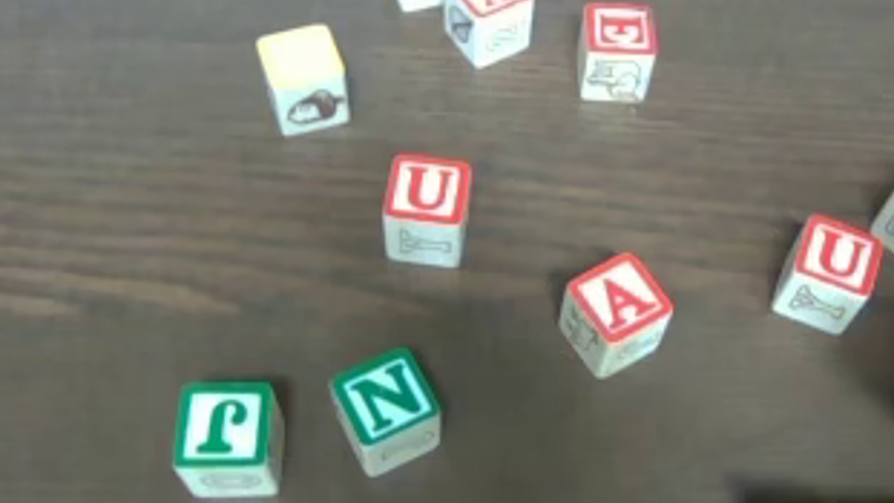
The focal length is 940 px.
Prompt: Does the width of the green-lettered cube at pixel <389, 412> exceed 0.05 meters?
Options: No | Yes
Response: No

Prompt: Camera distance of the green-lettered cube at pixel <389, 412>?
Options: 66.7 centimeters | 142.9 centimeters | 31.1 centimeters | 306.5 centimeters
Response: 31.1 centimeters

